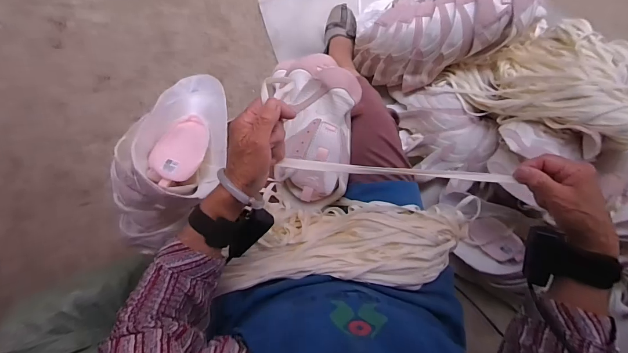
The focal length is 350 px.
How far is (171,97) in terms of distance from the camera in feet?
1.99

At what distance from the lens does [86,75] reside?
3.439 ft

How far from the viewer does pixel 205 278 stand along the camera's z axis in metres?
0.41

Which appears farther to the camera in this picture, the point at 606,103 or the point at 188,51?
the point at 188,51

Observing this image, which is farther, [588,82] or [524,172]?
[588,82]

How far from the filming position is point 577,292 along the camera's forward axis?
41.3 centimetres

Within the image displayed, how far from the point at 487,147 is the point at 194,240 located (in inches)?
27.47

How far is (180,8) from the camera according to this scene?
1.07 metres

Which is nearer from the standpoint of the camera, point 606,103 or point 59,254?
point 606,103

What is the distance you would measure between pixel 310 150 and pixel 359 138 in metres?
0.10

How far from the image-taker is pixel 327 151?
1.791 ft

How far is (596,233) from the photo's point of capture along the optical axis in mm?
391

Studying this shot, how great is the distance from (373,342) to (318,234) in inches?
8.19

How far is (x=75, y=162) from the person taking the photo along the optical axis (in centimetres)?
102.3

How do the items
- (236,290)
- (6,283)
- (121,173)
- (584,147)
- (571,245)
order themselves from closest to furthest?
(571,245), (236,290), (121,173), (584,147), (6,283)

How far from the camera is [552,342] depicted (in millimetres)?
409

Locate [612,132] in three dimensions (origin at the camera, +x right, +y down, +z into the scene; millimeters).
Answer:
(558, -82, 647)

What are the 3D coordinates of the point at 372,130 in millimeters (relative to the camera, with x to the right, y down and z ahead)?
(99, -77, 587)

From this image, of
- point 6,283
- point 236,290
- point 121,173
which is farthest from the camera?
point 6,283

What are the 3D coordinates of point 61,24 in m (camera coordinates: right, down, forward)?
(-0.791, -0.475, 1.084)

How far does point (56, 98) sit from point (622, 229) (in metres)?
1.45

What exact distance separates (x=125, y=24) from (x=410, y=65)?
88.0 centimetres

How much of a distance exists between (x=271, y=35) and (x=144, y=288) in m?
0.84
